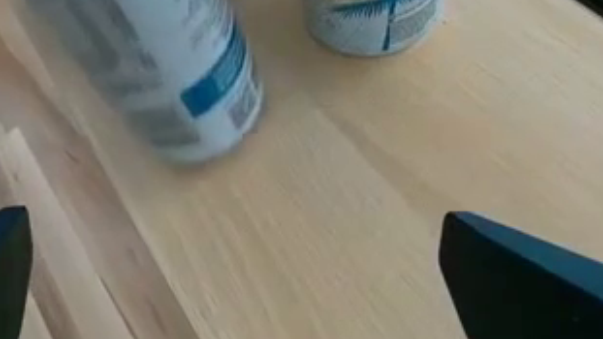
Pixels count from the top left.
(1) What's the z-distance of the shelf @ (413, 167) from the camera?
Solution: 245 millimetres.
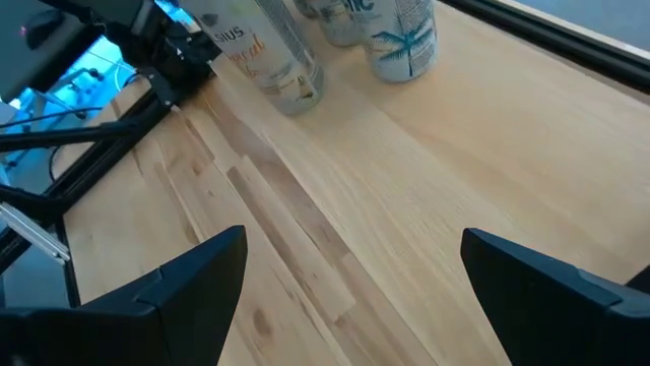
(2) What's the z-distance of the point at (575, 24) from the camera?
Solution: 372 millimetres.
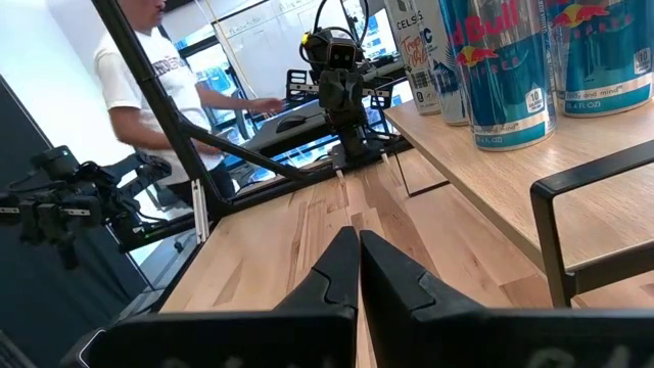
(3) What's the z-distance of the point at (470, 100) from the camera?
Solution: 217 millimetres.
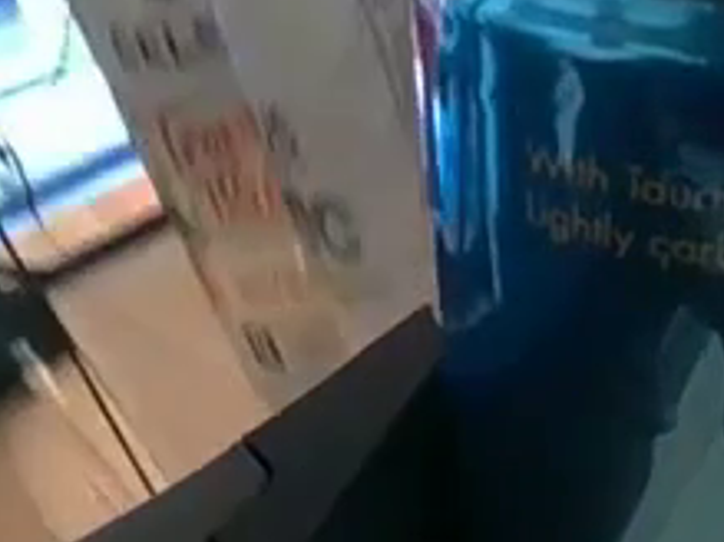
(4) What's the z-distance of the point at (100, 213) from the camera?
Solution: 774 millimetres.
